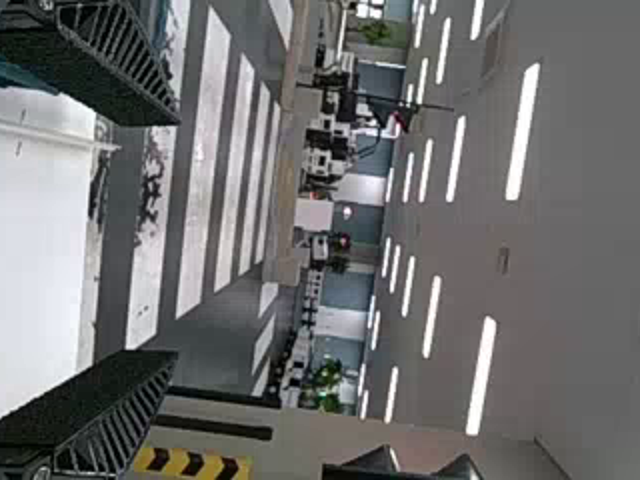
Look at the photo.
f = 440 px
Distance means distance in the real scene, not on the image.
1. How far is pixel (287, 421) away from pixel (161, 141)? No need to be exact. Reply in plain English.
Looks like 2.0 m.
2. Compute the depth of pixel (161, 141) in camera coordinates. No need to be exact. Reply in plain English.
About 2.6 m from the camera.
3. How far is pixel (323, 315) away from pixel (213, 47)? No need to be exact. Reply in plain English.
Roughly 12.3 m in a straight line.
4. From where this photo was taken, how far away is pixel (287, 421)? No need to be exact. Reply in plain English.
Looks like 2.9 m.
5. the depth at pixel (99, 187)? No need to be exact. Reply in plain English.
It's 2.0 m away.
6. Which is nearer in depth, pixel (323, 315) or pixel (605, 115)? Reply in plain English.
Looks like pixel (605, 115).
